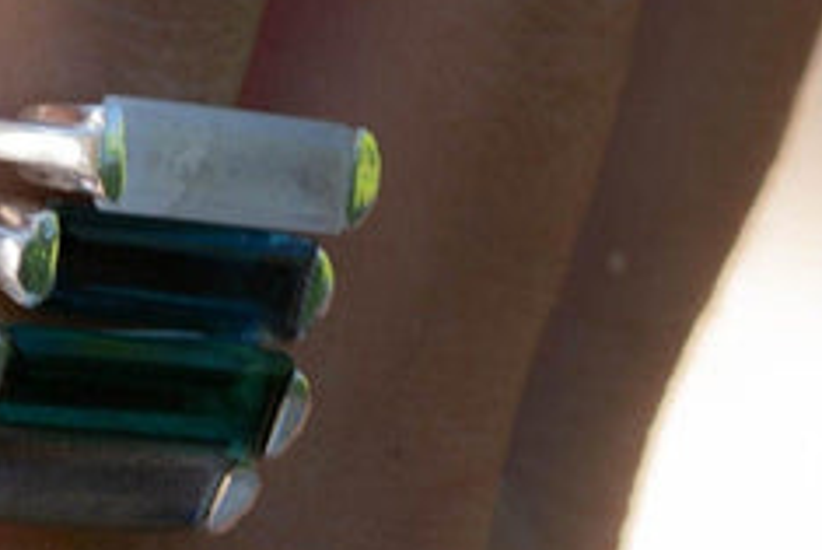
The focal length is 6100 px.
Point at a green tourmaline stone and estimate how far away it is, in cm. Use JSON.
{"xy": [141, 383], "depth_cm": 27.6}
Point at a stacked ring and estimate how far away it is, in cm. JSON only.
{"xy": [61, 296], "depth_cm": 27.2}
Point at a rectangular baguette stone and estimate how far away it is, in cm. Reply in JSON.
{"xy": [89, 485], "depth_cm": 27.9}
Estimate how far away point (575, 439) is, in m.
0.32
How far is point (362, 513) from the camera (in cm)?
30.5
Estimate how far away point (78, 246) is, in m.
0.27
